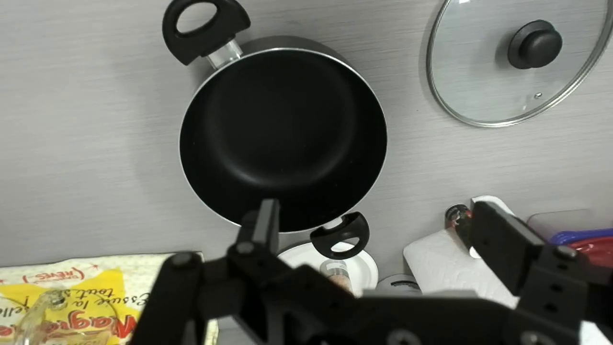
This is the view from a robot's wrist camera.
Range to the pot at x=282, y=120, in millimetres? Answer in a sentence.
The pot at x=282, y=120 has a depth from the camera of 493 mm.
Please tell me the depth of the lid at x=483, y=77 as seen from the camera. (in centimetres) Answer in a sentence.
The z-distance from the camera to the lid at x=483, y=77 is 49.5 cm.
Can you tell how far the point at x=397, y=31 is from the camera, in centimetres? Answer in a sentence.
From the viewpoint of this photo, the point at x=397, y=31 is 45.2 cm away.
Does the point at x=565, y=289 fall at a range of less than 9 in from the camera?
yes
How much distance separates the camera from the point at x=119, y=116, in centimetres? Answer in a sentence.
The z-distance from the camera to the point at x=119, y=116 is 47.7 cm.
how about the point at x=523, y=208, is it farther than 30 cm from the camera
yes
